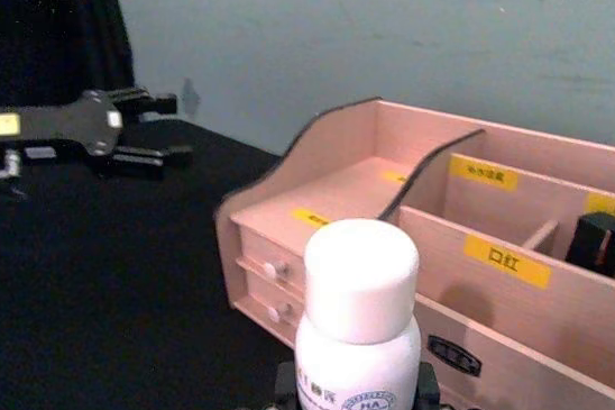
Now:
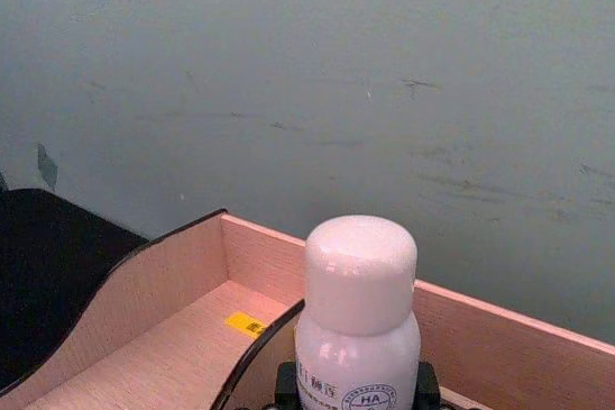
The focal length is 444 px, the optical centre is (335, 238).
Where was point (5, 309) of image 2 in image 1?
[180, 190]
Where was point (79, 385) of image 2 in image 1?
[288, 196]
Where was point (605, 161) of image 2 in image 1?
out of view
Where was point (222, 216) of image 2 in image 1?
[378, 101]
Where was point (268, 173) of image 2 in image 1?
[402, 85]
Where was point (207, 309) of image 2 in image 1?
[364, 169]
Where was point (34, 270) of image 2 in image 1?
[193, 169]
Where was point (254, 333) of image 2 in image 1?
[403, 182]
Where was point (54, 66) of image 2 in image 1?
[216, 8]
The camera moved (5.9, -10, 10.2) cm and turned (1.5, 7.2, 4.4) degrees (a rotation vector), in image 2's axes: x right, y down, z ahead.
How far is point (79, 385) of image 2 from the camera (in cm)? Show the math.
In image 1: (288, 196)
Lens distortion: small
Without the rotation = (288, 196) rotated by (-1.5, -7.2, -4.4) degrees = (228, 213)
Shift in y = 213 - 385 = -172 px
Pixels from centre = 213 - 238 = -25 px
Depth = (focal length · move down - pixels from centre · move ahead) / shift = (444 · (-10) - (-25) · 10.2) / (-172) = (-4440 - (-255)) / (-172) = -4185 / (-172) = 24.3 cm
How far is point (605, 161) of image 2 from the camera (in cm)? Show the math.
In image 1: out of view, so can't triangulate
Estimated depth ≈ 23.2 cm
